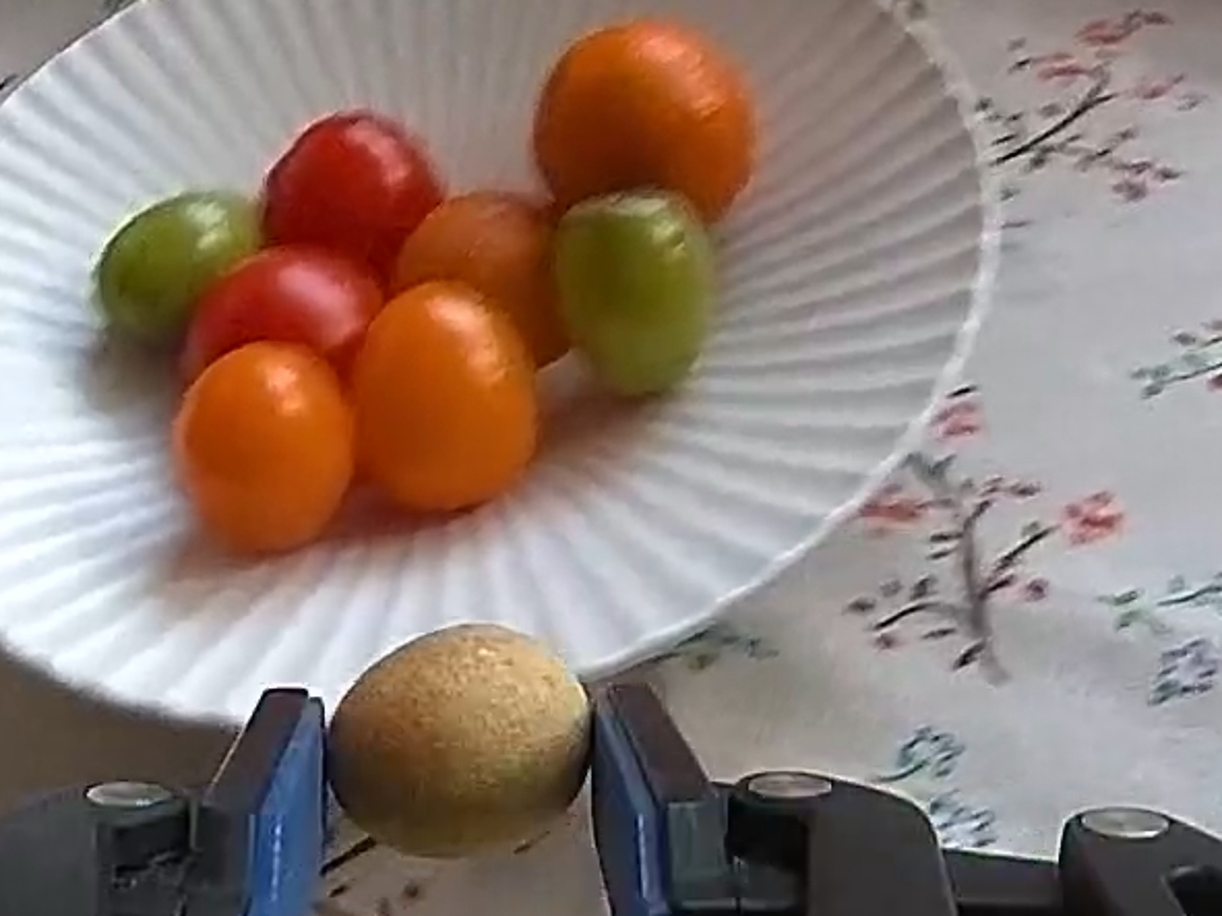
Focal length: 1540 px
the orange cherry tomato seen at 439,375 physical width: 3.0 cm
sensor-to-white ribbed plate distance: 28.0 cm
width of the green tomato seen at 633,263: 2.7 cm
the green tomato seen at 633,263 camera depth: 25.9 cm
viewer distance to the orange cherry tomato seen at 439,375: 25.4 cm
